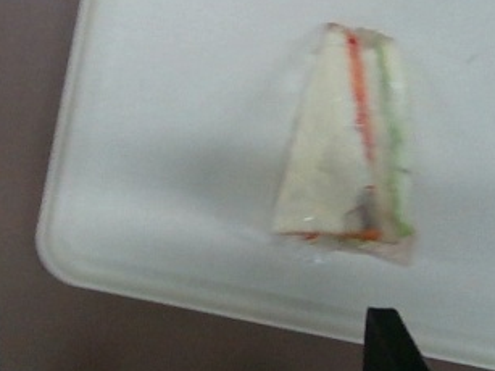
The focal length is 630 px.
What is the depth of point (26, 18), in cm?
40.6
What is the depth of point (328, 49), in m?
0.41
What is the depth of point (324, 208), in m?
0.43
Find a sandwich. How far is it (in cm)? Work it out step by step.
Pixel: (349, 149)
Edges: (338, 247), (381, 35)
Apparent span = √((381 − 338)² + (247 − 35)²) = 216 px
Real span ≈ 14.7 cm
Depth = focal length × real span ÷ apparent span = 630 × 14.7 ÷ 216 = 42.9 cm
